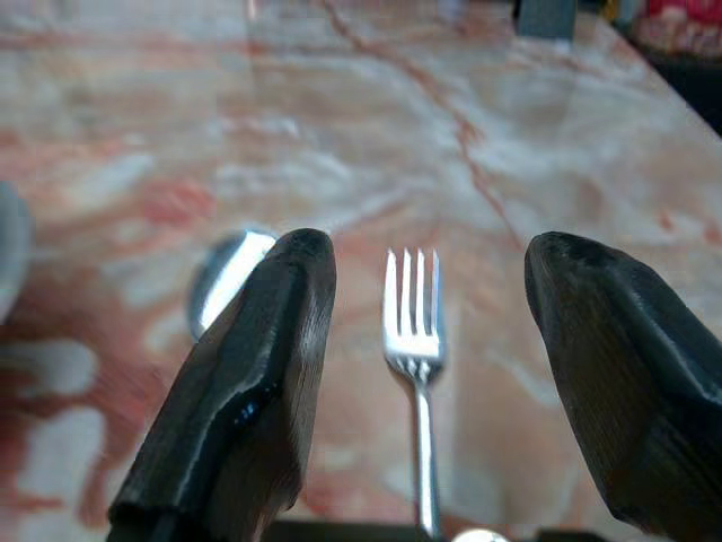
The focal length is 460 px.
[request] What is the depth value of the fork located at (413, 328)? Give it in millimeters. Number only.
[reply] 177
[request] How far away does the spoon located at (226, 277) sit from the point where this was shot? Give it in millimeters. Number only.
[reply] 194
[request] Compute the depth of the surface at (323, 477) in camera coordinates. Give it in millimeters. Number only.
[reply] 131
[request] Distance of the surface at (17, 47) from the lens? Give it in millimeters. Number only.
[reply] 430
